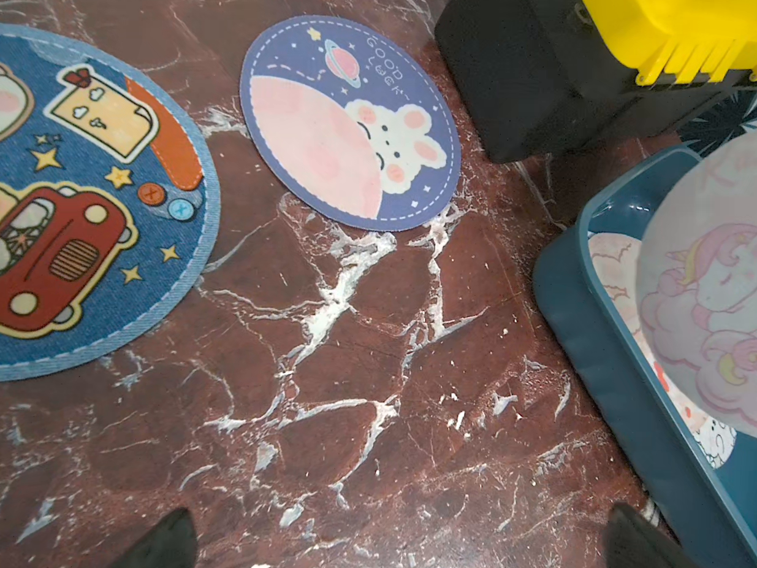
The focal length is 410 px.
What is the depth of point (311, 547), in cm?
21.4
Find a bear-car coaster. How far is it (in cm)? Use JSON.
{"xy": [18, 199], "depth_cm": 20.3}
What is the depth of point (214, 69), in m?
0.277
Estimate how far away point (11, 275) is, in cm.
19.2
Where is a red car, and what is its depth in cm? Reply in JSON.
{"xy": [47, 252], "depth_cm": 20.1}
